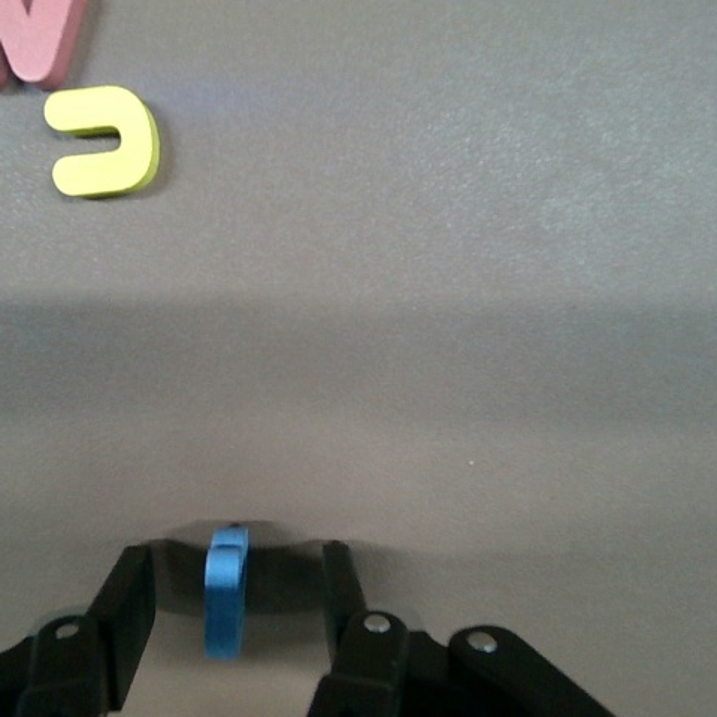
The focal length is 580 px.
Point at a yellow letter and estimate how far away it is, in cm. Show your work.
Position in the image: (90, 111)
Opposite edges: (97, 87), (110, 194)
Size in pixels = √((110 − 97)² + (194 − 87)²) = 108 px
Physical size ≈ 2.4 cm
Depth = focal length × physical size ÷ size in pixels = 580 × 2.4 ÷ 108 = 12.9 cm
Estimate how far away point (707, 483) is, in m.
0.149
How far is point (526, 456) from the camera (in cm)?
15.0
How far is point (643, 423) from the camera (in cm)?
14.7
